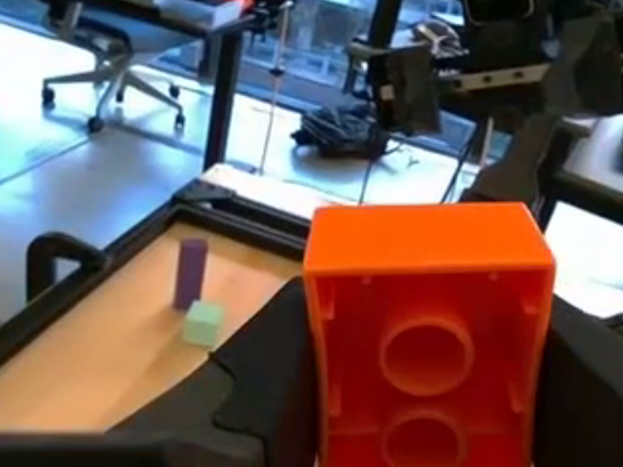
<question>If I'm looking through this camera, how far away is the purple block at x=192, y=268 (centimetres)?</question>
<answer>64.6 centimetres</answer>
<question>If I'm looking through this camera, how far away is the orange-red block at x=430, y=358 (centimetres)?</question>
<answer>8.6 centimetres</answer>
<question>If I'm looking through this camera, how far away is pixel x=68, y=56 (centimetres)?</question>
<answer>371.5 centimetres</answer>
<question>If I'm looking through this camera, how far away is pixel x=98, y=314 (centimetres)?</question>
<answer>63.4 centimetres</answer>
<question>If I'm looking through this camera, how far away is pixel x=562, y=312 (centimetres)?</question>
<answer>8.6 centimetres</answer>
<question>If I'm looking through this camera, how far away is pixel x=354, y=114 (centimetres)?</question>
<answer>319.0 centimetres</answer>
